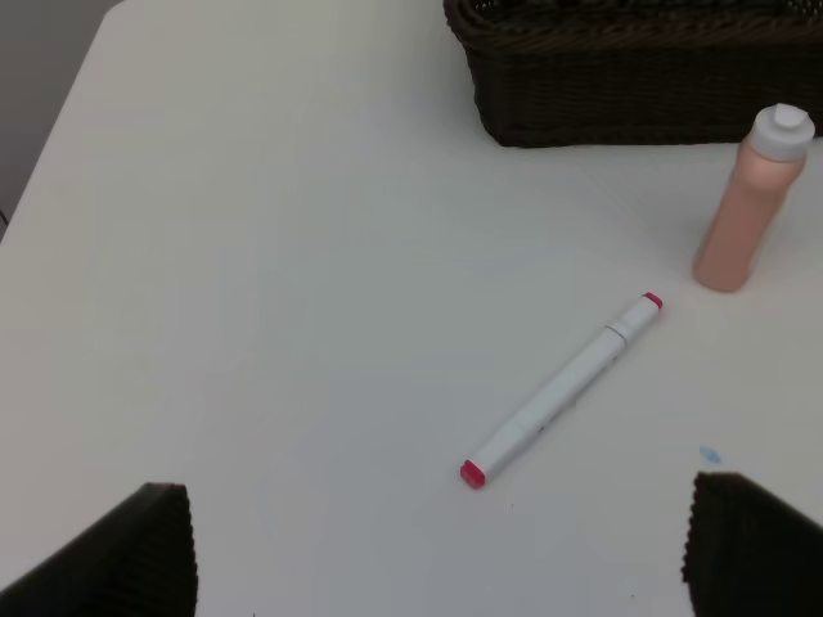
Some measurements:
| the white worktop depth from viewpoint | 0.462 m |
| the white red-ended marker depth from viewpoint | 0.384 m |
| grip width for the white red-ended marker | 0.016 m |
